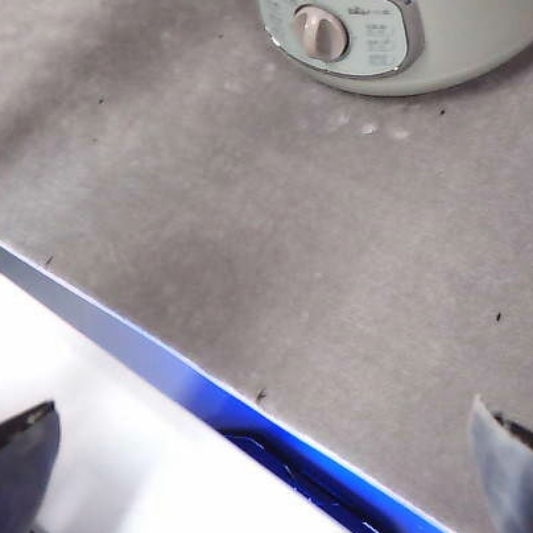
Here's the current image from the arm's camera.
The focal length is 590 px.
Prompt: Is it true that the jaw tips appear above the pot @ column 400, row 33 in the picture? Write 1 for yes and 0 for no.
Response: 0.

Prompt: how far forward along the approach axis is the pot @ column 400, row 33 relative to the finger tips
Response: 286 mm ahead.

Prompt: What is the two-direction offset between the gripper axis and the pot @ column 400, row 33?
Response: Shift 77 mm right and 94 mm up.

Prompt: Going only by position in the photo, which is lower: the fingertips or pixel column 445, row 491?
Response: In the photo, pixel column 445, row 491 appears lower than the fingertips.

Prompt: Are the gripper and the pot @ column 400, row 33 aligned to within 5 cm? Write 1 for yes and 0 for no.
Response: 0

